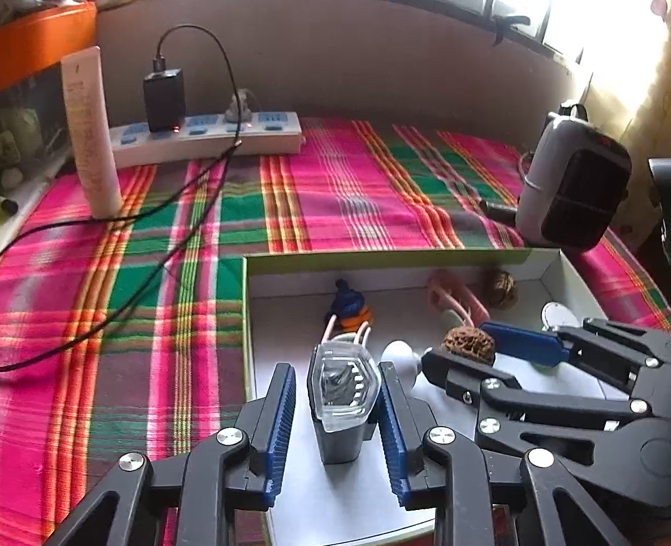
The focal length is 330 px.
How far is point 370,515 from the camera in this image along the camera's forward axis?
119 mm

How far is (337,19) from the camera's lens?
393 mm

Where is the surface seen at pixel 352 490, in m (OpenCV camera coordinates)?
(0.008, 0.098, 0.127)

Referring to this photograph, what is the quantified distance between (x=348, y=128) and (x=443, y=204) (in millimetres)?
191

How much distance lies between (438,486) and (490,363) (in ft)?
0.381

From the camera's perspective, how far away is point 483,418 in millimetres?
102

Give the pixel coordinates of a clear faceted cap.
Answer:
(342, 406)

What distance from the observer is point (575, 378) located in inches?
7.12

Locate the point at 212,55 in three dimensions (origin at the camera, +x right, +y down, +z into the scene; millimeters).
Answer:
(-182, -327, 392)

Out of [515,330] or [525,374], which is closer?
[515,330]

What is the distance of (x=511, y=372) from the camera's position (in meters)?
0.181

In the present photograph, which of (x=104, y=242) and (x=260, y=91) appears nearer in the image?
(x=104, y=242)

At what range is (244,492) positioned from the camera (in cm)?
6.2

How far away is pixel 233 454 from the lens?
6.9 centimetres

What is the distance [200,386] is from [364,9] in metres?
0.528

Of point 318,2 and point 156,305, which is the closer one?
point 156,305

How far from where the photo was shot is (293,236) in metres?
0.240

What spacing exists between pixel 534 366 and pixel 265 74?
1.639 feet
